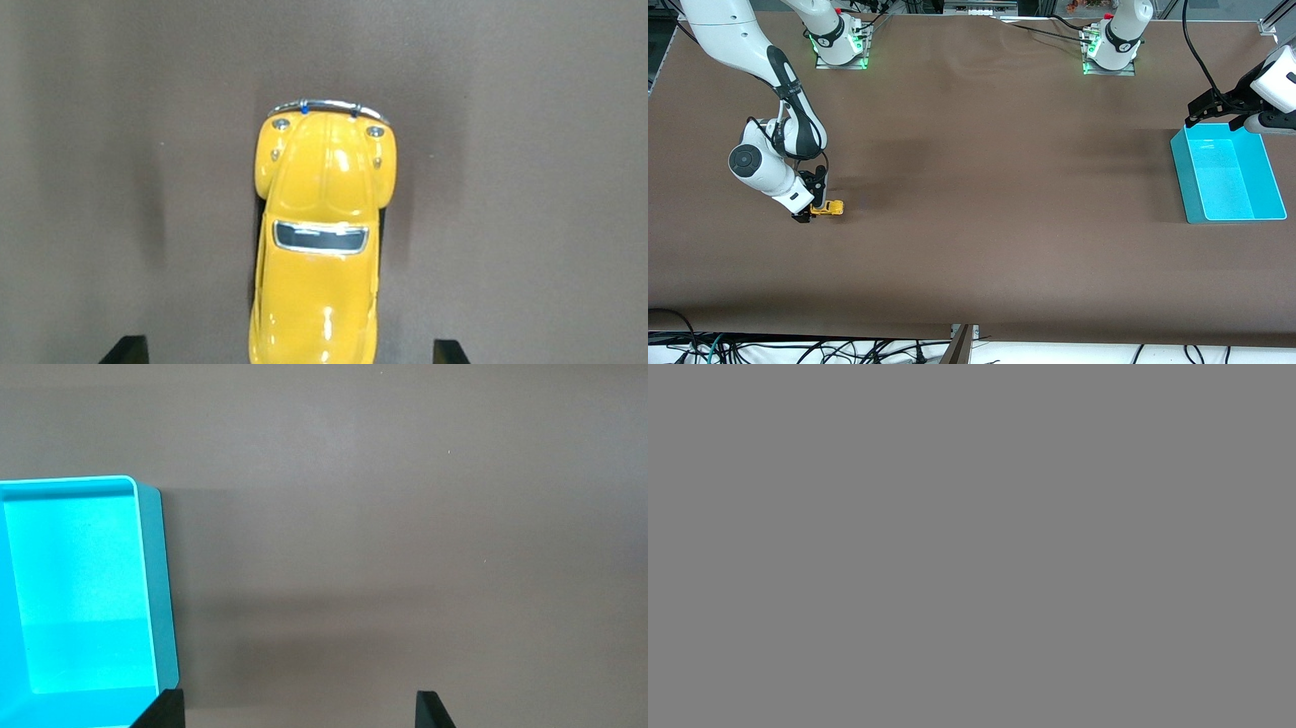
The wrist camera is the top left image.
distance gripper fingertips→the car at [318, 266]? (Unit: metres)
approx 0.034 metres
